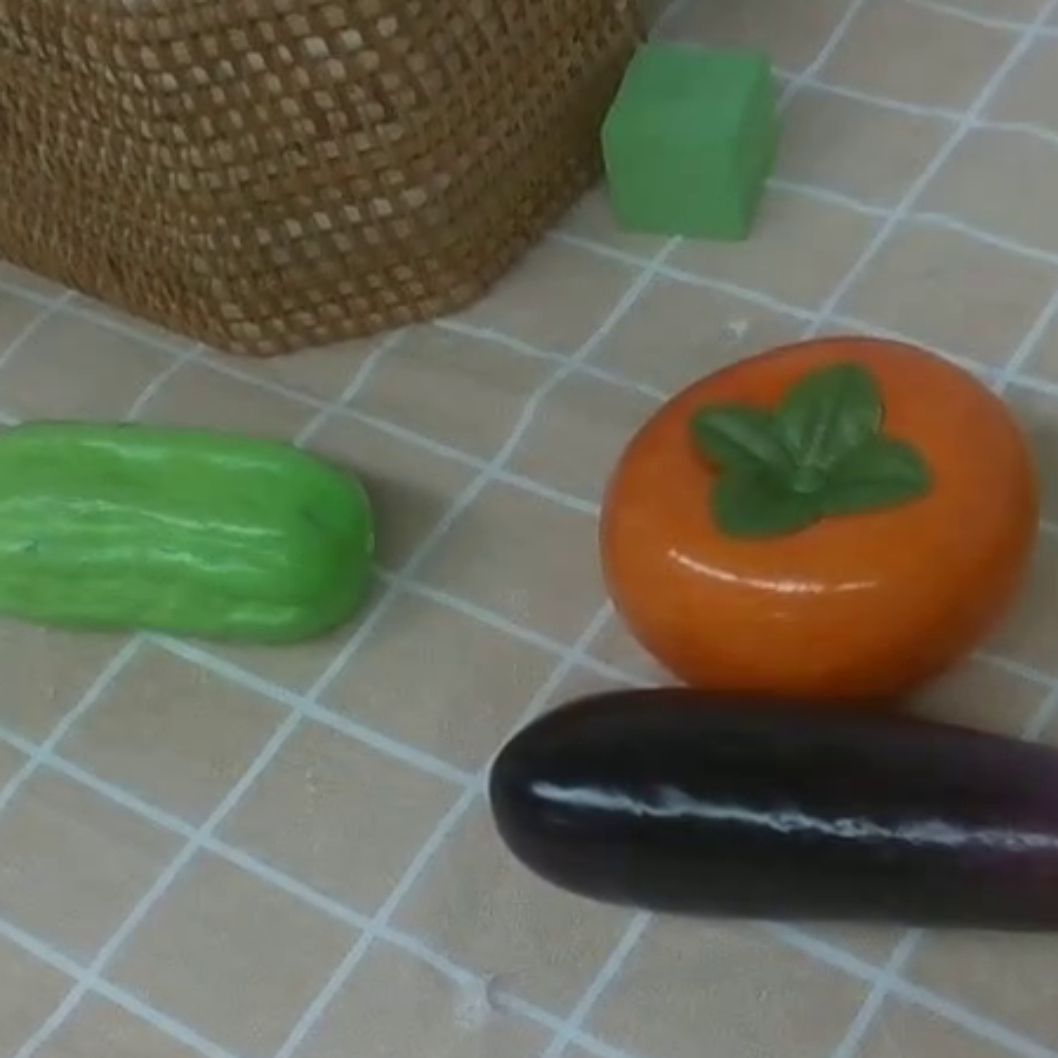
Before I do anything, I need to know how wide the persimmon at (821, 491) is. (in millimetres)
That'd be about 84 mm.
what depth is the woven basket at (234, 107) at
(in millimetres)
Maybe 483 mm.
